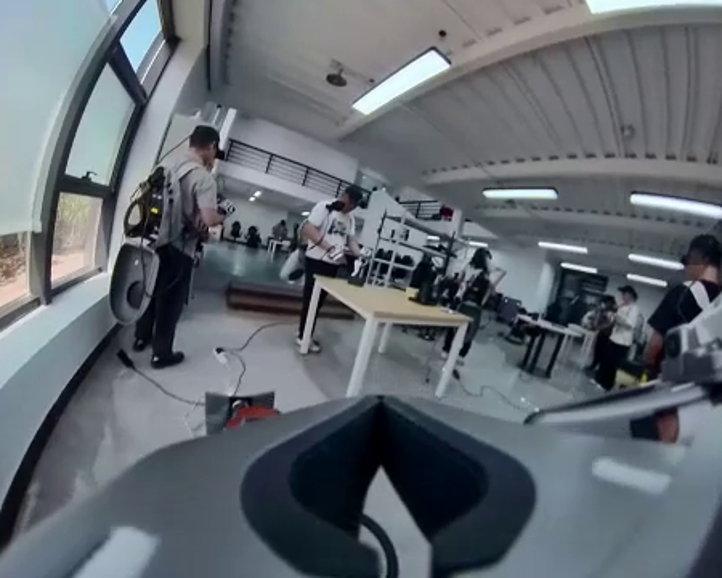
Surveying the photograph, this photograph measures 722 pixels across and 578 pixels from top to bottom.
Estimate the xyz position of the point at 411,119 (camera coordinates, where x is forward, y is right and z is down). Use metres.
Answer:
(2.530, 0.603, -2.071)

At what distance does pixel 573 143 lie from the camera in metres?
1.826

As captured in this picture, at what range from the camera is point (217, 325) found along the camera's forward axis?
7.175ft

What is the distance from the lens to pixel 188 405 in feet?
3.610

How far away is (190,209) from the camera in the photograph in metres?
1.117

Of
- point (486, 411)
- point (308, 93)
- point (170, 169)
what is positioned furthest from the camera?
point (308, 93)

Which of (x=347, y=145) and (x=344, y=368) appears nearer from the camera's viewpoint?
(x=344, y=368)

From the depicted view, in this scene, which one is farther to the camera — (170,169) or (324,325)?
(324,325)

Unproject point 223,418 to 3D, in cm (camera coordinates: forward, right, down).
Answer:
(77.8, -50.5, 47.8)

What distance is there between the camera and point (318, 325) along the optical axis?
9.835ft

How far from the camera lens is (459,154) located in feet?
9.964

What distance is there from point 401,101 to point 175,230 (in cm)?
229.4

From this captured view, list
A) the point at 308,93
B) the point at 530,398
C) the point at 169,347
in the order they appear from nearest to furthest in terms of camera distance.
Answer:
the point at 169,347 → the point at 530,398 → the point at 308,93

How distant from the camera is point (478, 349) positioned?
11.634 ft

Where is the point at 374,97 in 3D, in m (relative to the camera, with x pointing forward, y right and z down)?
(1.815, 0.107, -1.729)

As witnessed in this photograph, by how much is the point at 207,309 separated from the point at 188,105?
216.8 centimetres

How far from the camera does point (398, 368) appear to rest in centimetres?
232.3

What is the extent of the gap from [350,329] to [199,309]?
1812 mm

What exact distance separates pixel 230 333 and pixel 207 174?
1.477 meters

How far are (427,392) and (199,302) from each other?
264.7 cm

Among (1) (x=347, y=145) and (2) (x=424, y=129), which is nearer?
(2) (x=424, y=129)

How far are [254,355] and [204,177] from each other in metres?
1.366

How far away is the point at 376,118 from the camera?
2.665 m
